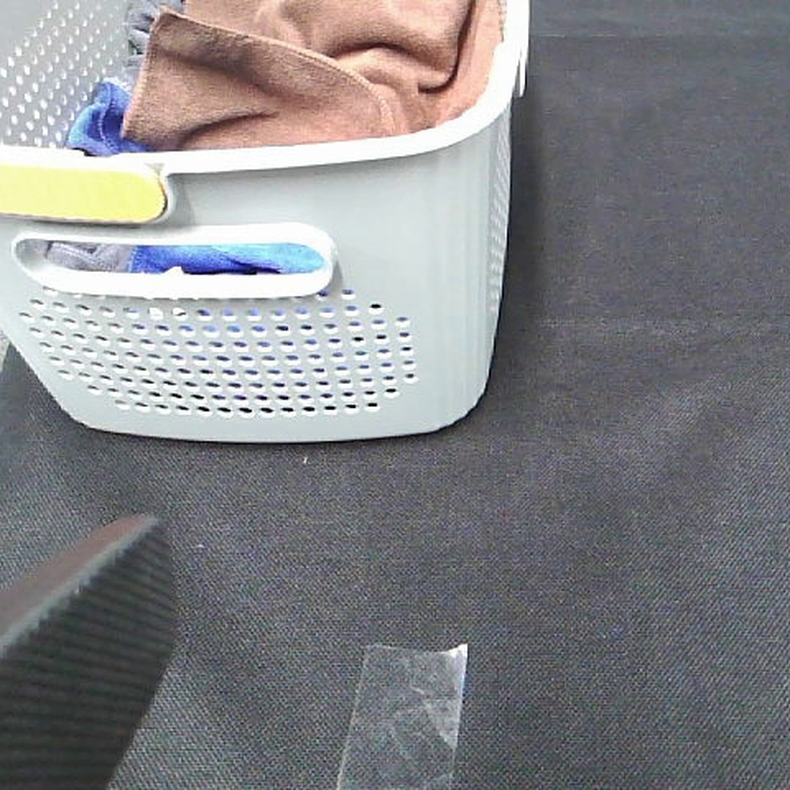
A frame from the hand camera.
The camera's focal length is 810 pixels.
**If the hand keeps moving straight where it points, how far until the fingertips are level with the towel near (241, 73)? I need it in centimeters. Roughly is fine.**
38 centimeters

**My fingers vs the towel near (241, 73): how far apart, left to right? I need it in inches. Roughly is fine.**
5 inches to the left

